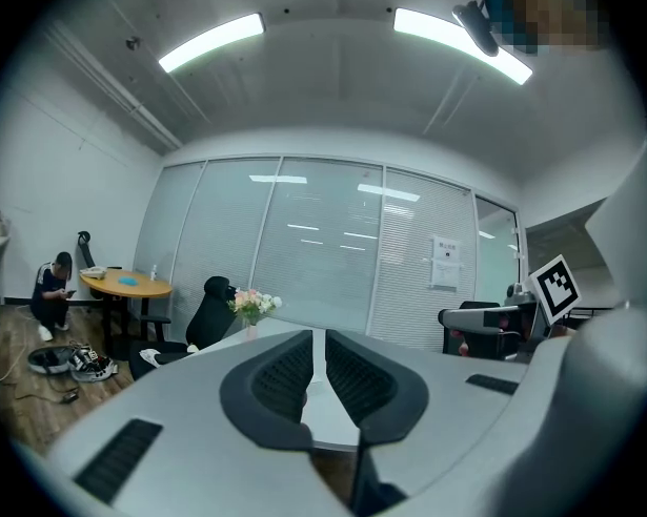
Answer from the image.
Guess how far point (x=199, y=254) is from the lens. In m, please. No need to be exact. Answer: 1.50 metres
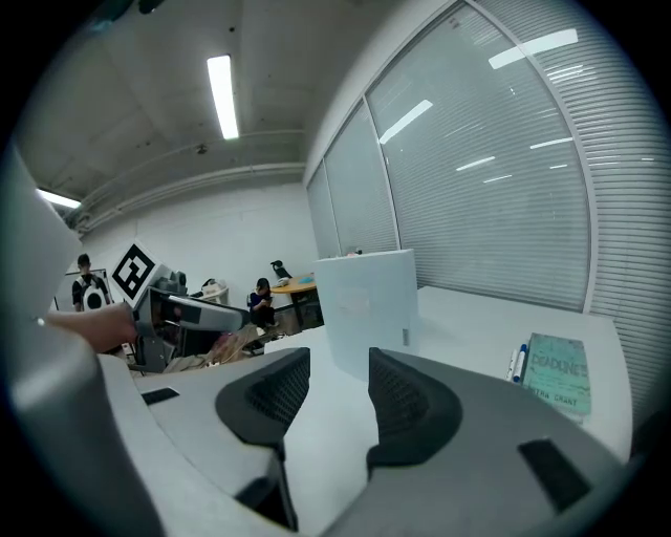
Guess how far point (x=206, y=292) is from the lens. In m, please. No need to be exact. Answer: 2.40 metres
